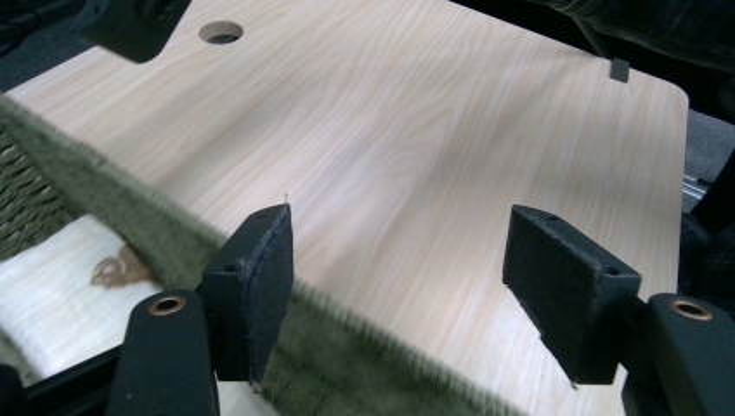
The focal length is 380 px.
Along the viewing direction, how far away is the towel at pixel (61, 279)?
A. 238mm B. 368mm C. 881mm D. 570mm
A
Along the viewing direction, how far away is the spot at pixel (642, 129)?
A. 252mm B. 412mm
B
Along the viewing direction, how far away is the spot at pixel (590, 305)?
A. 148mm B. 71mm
B
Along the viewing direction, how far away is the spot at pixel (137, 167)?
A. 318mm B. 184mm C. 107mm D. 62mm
A
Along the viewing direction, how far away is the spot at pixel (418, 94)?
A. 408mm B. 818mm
A
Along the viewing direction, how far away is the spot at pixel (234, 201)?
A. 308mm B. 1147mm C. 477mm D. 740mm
A
